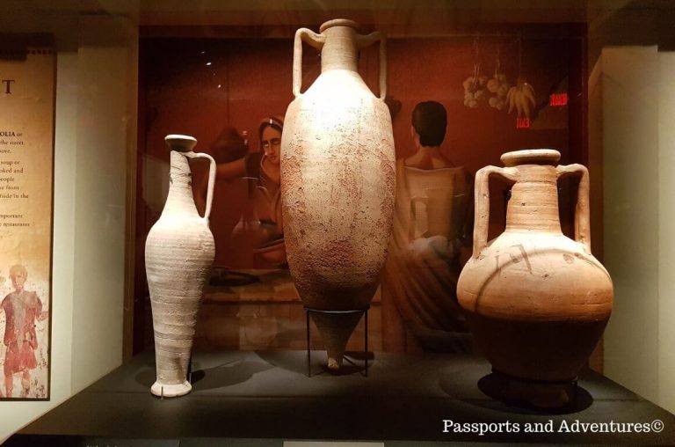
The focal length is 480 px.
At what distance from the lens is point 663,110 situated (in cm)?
144

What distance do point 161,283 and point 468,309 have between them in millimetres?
858

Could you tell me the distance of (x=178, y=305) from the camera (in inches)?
54.0

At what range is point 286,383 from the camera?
1450 mm

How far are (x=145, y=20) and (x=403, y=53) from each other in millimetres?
880

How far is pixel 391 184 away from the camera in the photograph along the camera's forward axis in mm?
1464

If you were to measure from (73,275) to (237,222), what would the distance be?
579 mm

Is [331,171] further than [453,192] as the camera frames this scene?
No

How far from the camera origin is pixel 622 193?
59.9 inches

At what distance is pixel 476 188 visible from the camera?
1.40 metres

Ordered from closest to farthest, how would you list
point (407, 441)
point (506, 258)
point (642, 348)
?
point (407, 441)
point (506, 258)
point (642, 348)

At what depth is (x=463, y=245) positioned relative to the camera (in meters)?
1.74

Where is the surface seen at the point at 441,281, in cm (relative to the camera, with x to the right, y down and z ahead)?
(38, 21, 174)

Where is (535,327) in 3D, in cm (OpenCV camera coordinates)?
(49, 26, 119)

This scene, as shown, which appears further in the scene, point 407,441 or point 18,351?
point 18,351

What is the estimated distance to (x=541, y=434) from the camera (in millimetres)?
1107

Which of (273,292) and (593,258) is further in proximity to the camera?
(273,292)

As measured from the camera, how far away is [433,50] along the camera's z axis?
1667mm

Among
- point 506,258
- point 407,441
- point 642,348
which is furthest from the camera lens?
point 642,348

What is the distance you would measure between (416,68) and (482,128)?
0.32 meters

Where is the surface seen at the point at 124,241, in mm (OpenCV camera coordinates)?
(-741, 63, 1673)

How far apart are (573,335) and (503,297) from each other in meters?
0.19

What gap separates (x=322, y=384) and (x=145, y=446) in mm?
544
